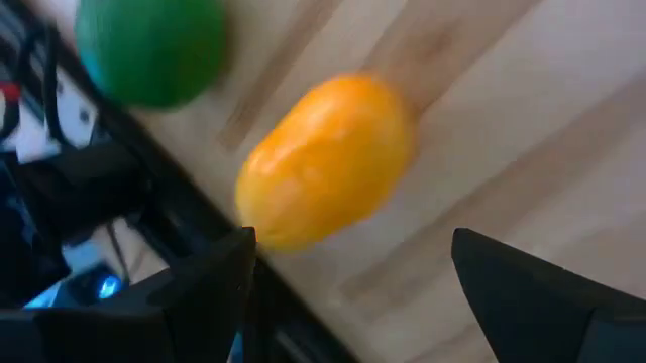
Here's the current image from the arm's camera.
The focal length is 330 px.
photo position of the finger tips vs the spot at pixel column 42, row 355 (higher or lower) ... Higher.
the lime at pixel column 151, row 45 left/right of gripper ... Left.
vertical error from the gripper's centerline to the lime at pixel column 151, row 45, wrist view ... Up: 67mm.
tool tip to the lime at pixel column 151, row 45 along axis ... 113mm.
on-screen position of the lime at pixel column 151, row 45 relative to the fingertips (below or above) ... Above.
